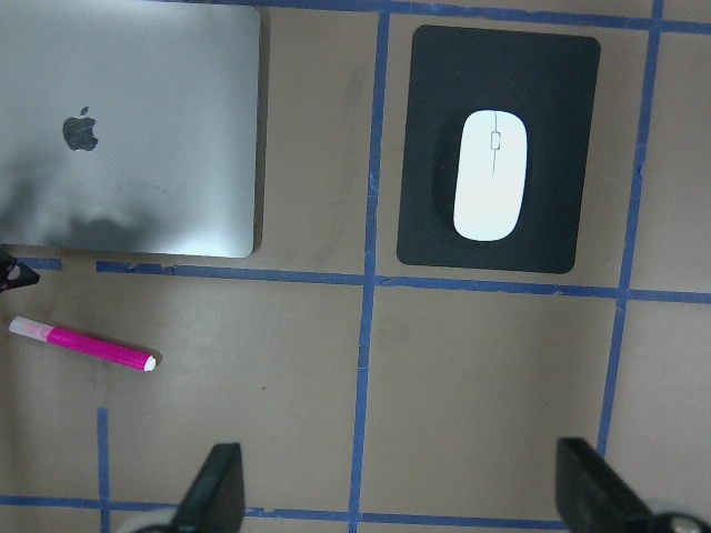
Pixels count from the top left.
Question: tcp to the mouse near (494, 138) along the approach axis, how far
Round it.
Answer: Approx. 12in.

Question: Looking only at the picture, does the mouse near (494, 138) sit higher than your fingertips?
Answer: Yes.

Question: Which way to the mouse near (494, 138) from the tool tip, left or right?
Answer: Right.

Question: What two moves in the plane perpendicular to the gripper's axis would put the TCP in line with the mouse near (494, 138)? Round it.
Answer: 4in right, 5in up.

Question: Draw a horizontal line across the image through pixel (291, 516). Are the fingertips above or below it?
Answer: Above.

